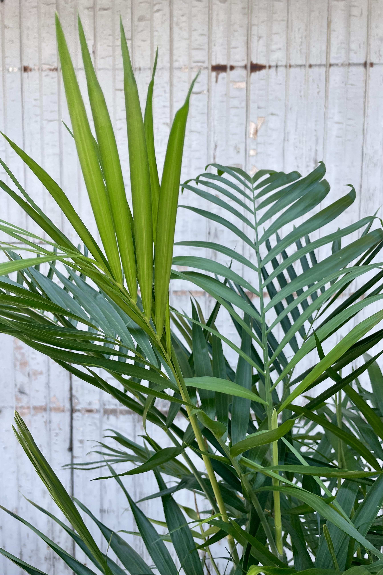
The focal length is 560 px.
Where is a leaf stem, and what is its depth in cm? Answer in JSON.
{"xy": [204, 457], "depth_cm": 67.0}
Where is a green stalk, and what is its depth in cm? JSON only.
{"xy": [270, 403], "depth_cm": 64.4}
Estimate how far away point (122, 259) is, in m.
0.490
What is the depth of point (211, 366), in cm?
72.7
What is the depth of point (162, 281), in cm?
48.9
